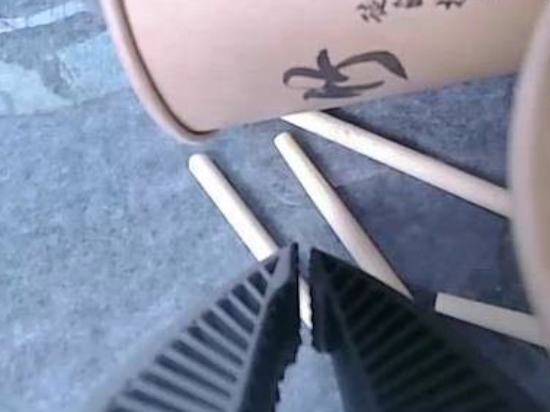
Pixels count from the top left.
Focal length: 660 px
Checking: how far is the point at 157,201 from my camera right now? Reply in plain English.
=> The z-distance from the camera to the point at 157,201 is 175 mm.
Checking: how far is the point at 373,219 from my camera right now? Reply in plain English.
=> The z-distance from the camera to the point at 373,219 is 156 mm.
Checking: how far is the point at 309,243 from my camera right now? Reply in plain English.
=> The z-distance from the camera to the point at 309,243 is 160 mm.
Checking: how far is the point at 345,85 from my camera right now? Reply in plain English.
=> The z-distance from the camera to the point at 345,85 is 119 mm.
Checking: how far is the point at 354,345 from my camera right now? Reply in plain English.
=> The z-distance from the camera to the point at 354,345 is 101 mm.
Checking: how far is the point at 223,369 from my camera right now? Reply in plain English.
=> The z-distance from the camera to the point at 223,369 is 98 mm.
